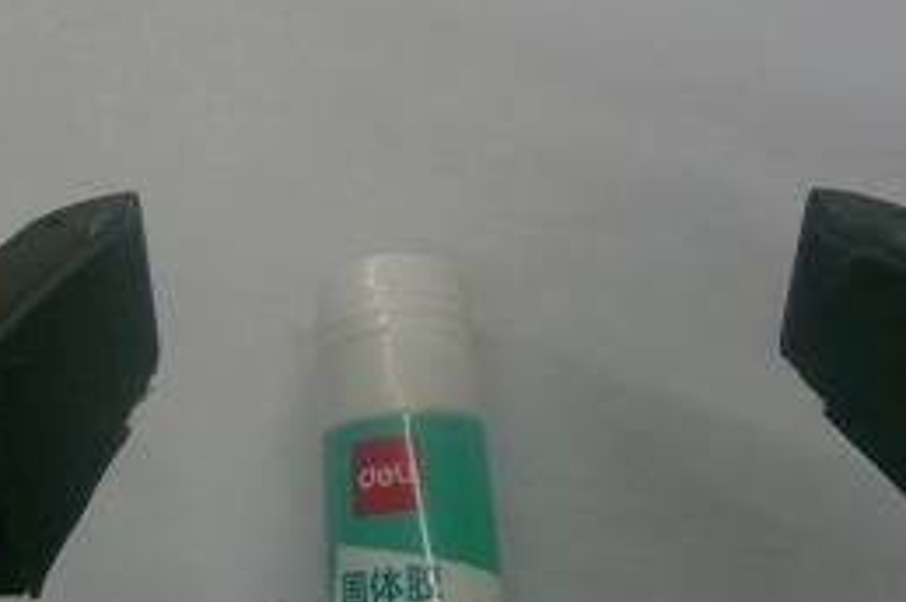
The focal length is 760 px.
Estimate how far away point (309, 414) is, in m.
0.14
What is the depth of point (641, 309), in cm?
13.9
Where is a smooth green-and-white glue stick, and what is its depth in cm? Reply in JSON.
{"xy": [414, 547], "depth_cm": 10.0}
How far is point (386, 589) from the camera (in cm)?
9.8
